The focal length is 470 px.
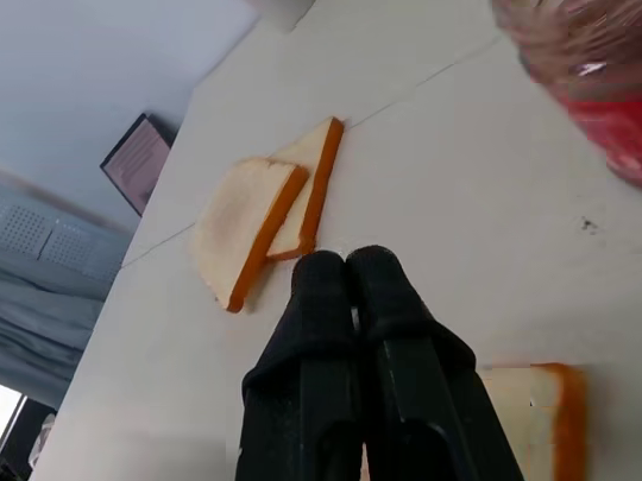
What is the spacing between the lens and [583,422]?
0.138m

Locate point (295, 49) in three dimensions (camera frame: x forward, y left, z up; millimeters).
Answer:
(520, 29, 215)

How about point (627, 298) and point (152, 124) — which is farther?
point (152, 124)

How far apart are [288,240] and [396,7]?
20.8cm

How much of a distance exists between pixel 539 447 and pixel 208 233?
1.004ft

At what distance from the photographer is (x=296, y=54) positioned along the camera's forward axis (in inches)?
19.98

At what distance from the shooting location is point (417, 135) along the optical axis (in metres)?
0.268

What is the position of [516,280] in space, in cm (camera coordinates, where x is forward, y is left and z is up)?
(17.8, -7.3, -1.5)

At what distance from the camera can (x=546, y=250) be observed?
0.572 ft

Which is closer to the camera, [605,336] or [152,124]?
[605,336]

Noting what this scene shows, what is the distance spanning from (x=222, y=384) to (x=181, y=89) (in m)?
0.747

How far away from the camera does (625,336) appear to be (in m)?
0.141

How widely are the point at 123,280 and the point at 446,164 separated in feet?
1.821

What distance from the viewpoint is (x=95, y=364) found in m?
0.588

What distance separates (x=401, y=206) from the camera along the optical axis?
0.251 metres

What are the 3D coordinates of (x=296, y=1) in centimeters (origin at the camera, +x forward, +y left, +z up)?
(53.8, 2.8, 27.9)

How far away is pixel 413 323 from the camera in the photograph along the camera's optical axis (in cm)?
6.9

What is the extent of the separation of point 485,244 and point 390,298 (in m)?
0.134

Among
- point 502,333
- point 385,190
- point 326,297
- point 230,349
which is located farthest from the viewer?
point 230,349

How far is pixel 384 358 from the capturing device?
0.213 feet

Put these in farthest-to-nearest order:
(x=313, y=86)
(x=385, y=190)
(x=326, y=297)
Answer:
(x=313, y=86)
(x=385, y=190)
(x=326, y=297)

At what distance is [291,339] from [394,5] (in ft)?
1.217

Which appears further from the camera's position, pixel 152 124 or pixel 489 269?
pixel 152 124
